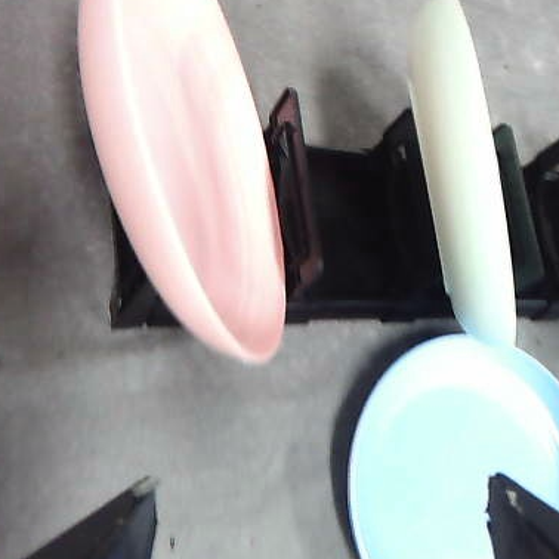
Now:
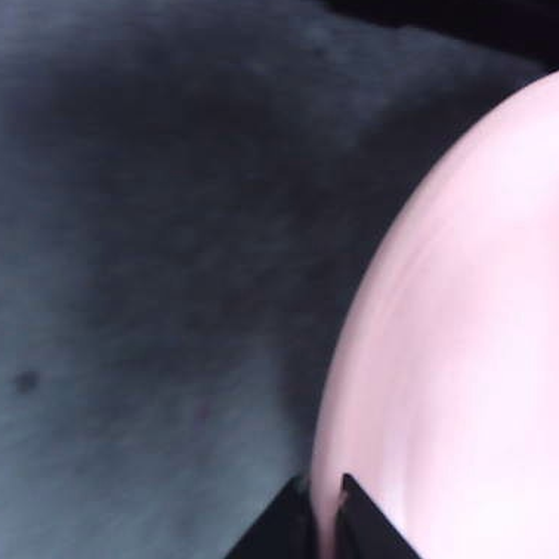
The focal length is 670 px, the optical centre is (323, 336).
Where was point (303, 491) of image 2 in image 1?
on the gripper
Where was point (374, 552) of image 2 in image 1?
on the gripper
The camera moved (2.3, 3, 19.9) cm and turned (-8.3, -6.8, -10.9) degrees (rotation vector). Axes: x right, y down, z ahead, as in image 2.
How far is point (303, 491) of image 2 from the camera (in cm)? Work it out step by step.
Match in image 1: it moves with the camera, so can't triangulate
Depth by eye ≈ 11.4 cm
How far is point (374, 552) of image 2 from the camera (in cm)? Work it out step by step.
Match in image 1: it moves with the camera, so can't triangulate
Depth by eye ≈ 9.2 cm
